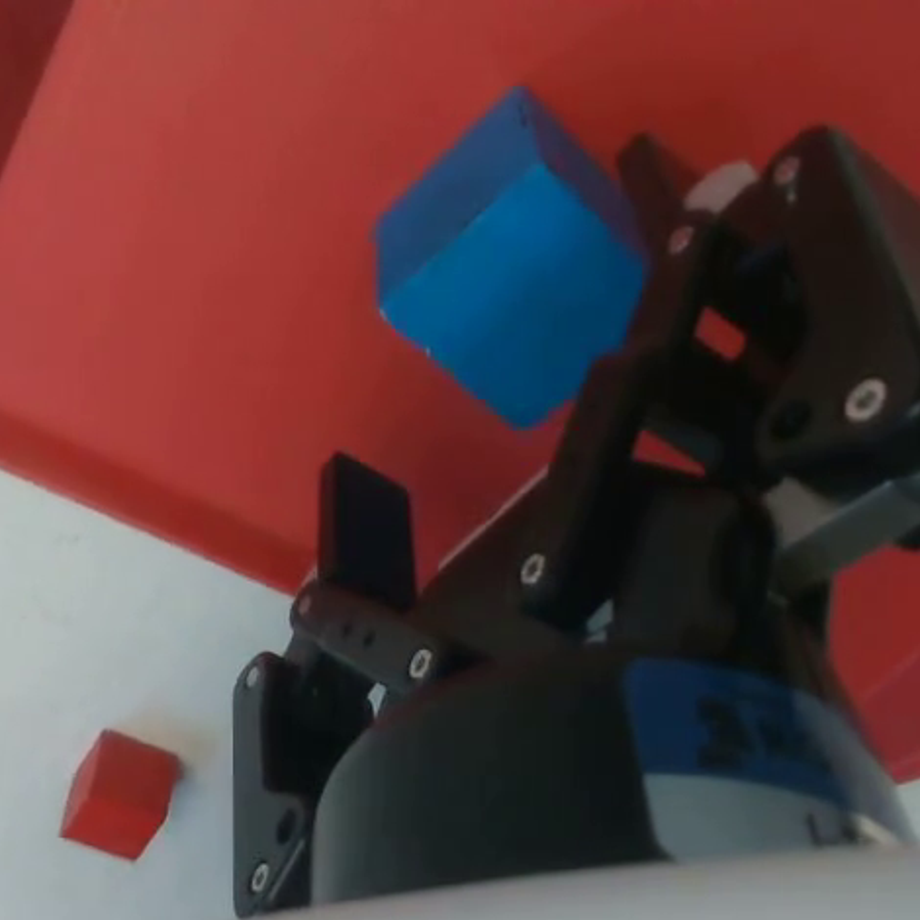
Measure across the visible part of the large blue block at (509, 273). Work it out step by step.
True size ≈ 6.0 cm
Edge pixels: (429, 354), (607, 176)
Size in the image = sqrt((607 - 429)^2 + (354 - 176)^2) = 252 px
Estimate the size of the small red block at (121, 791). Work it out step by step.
True size ≈ 3.9 cm
Edge pixels: (100, 850), (140, 742)
Size in the image = sqrt((140 - 100)^2 + (850 - 742)^2) = 115 px
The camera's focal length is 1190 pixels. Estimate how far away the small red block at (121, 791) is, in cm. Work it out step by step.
Distance = focal length * true size / size in the image = 1190 * 3.9 / 115 = 40.4 cm
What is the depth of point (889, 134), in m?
0.289
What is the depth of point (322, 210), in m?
0.305
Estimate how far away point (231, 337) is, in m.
0.328
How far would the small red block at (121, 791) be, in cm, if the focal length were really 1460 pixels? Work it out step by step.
Distance = focal length * true size / size in the image = 1460 * 3.9 / 115 = 49.5 cm
